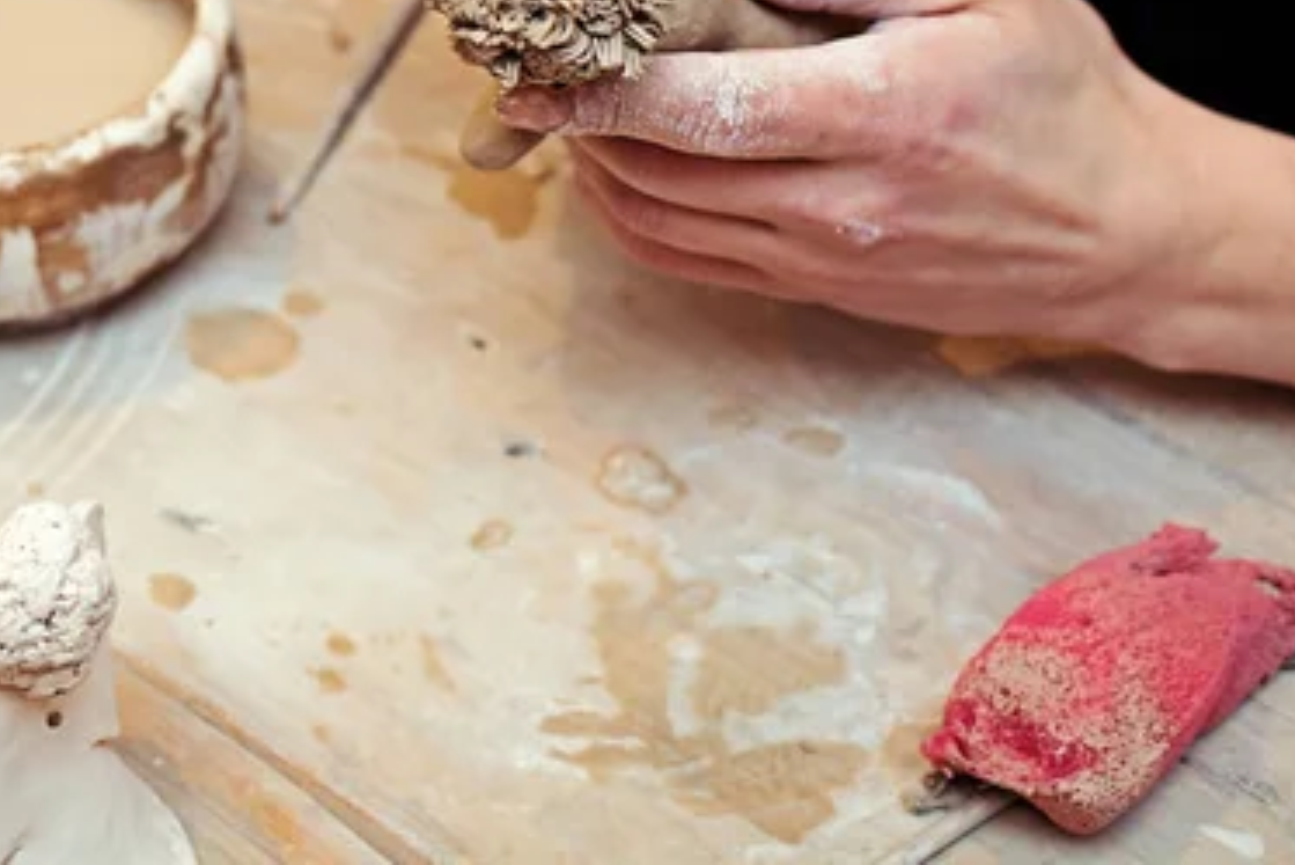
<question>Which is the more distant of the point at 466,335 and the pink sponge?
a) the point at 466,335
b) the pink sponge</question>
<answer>a</answer>
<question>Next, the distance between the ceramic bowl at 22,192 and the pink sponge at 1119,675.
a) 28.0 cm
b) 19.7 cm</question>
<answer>a</answer>
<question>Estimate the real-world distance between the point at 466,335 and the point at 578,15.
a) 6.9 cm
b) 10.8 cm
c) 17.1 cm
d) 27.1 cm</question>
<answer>c</answer>
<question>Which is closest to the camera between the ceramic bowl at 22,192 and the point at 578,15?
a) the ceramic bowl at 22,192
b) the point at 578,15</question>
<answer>b</answer>
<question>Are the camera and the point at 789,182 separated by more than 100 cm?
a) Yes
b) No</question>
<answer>b</answer>
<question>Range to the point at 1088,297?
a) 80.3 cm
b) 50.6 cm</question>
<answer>a</answer>
